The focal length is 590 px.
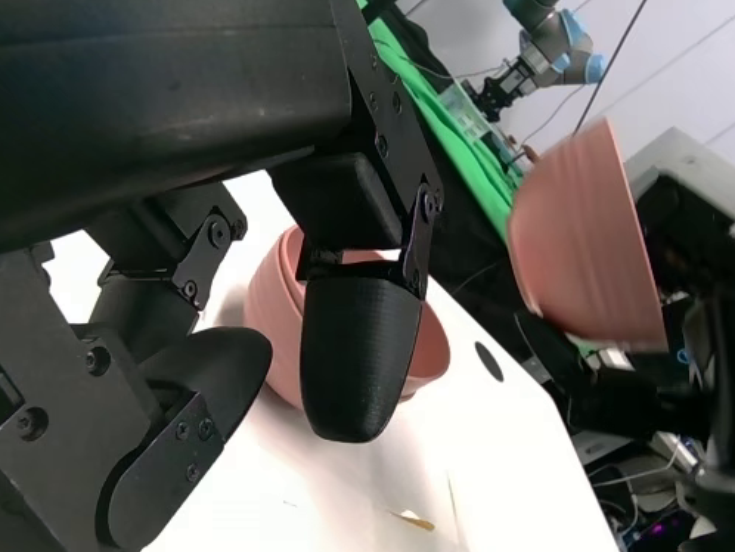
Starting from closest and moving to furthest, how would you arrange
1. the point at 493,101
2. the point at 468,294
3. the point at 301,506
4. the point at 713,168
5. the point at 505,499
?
the point at 301,506, the point at 505,499, the point at 468,294, the point at 493,101, the point at 713,168

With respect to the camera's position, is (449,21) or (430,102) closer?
(430,102)

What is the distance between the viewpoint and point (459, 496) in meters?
0.433

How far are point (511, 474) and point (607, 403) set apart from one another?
29.5 centimetres

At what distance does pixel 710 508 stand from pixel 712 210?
0.409 ft

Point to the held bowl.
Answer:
[591,242]

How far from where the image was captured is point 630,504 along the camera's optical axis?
5.107 ft

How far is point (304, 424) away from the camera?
33.4 cm

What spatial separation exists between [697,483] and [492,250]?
2.825 ft

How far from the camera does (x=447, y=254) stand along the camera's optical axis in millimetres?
1092

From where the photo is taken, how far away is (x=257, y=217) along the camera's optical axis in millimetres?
458

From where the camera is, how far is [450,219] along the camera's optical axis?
1.055 metres

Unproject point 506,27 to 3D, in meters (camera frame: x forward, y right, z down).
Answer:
(2.107, 0.501, -0.896)

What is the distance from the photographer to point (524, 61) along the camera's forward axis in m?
1.401

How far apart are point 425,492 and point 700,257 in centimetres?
24.1

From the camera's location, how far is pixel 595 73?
5.185ft

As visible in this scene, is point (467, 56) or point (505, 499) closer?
point (505, 499)

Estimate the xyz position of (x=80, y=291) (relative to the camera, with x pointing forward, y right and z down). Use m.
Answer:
(0.260, -0.129, 0.007)
